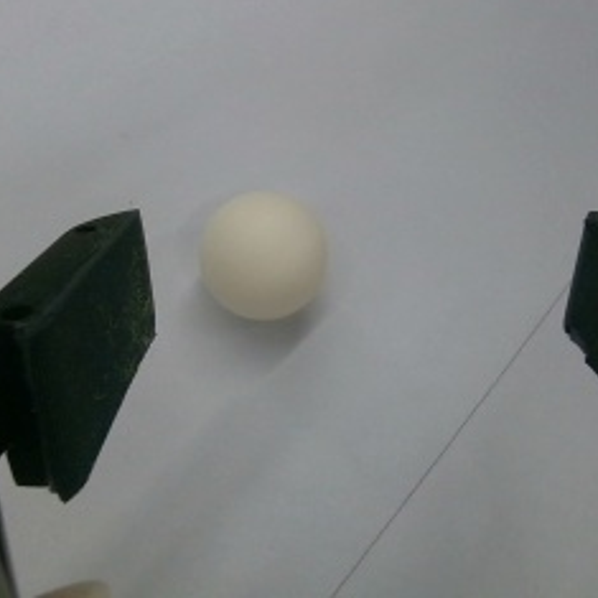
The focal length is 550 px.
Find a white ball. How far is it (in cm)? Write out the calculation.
Position in the image: (263, 237)
Edge pixels: (264, 194), (264, 319)
Size in pixels = 319 - 194 = 125 px
Actual size ~ 3.7 cm
Distance = focal length * actual size / size in pixels = 550 * 3.7 / 125 = 16.3 cm
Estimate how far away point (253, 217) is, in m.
0.16
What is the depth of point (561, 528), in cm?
17.6
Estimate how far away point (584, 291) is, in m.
0.10
